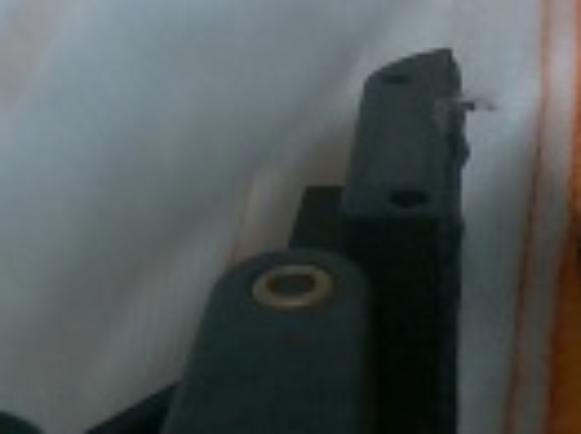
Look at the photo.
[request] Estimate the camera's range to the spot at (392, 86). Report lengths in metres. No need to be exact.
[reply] 0.09 m.
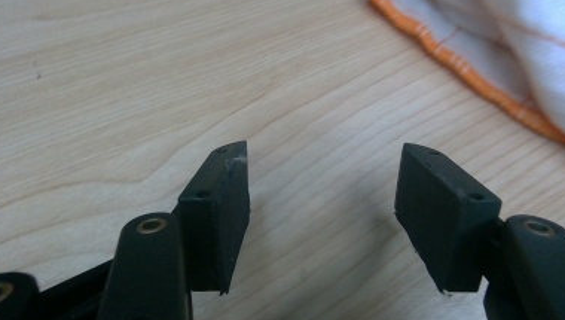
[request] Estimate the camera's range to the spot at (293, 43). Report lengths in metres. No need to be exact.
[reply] 0.15 m.
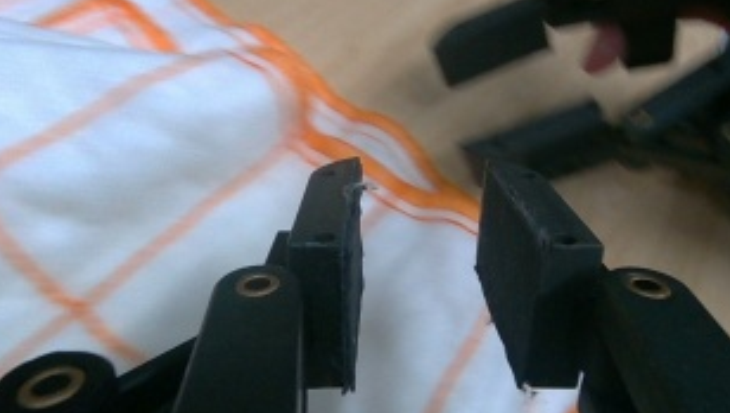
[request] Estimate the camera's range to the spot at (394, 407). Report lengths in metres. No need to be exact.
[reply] 0.15 m.
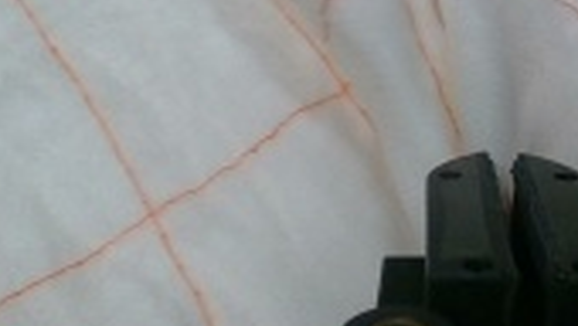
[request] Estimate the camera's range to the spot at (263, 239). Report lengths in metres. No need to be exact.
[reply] 0.13 m.
